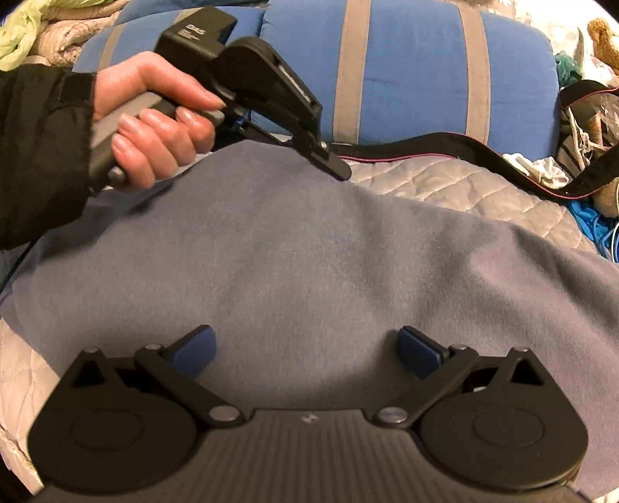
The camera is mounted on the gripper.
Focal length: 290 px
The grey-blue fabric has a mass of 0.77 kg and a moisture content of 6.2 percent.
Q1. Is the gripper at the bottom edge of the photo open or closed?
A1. The gripper is open.

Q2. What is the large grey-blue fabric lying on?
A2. A pale quilted surface

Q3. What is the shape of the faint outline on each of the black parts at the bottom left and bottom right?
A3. Circular

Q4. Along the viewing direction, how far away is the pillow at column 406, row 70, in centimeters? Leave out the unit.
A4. 37.3

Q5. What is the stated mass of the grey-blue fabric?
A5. The stated mass of the grey-blue fabric is 0.77 kg.

